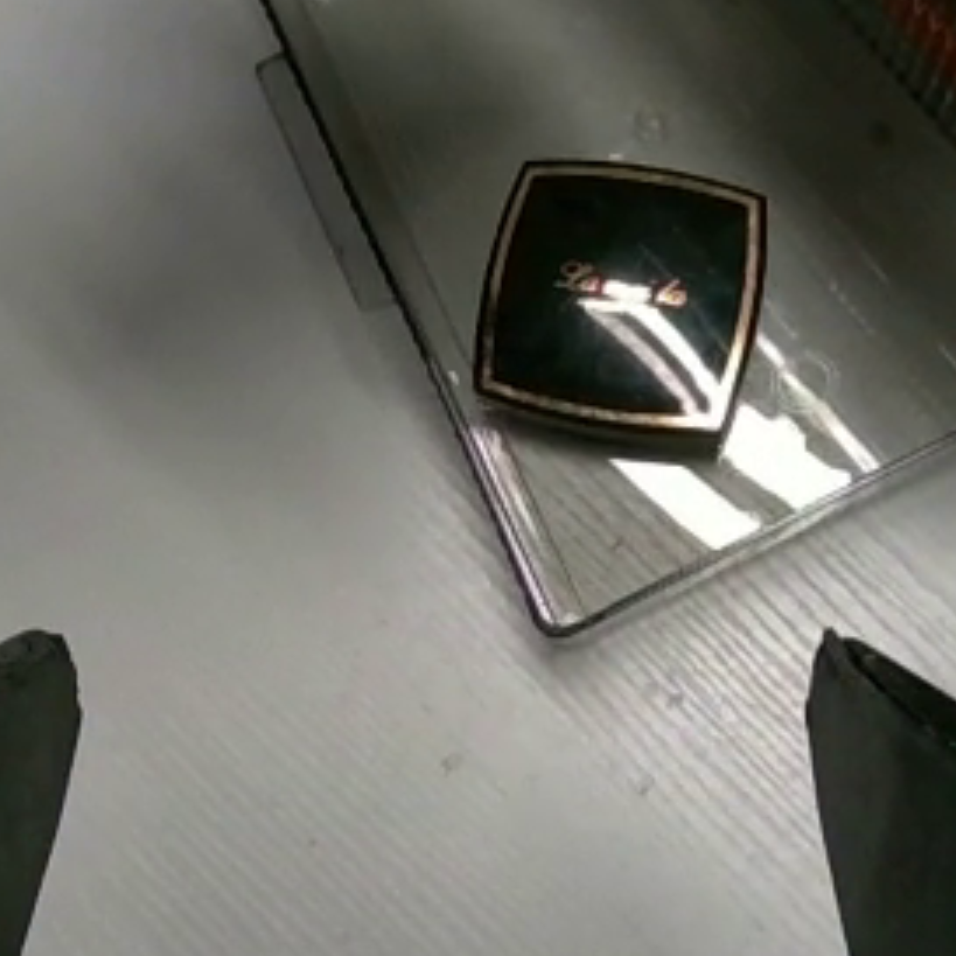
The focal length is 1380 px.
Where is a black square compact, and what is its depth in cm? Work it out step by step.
Location: (625, 267)
Opposite edges: (493, 267), (751, 331)
Span in pixels = sqrt((751 - 493)^2 + (331 - 267)^2) = 266 px
Real span ≈ 6.5 cm
Distance from the camera = focal length * real span / span in pixels = 1380 * 6.5 / 266 = 33.7 cm
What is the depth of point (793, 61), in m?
0.367
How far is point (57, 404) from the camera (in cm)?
36.6
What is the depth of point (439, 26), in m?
0.379
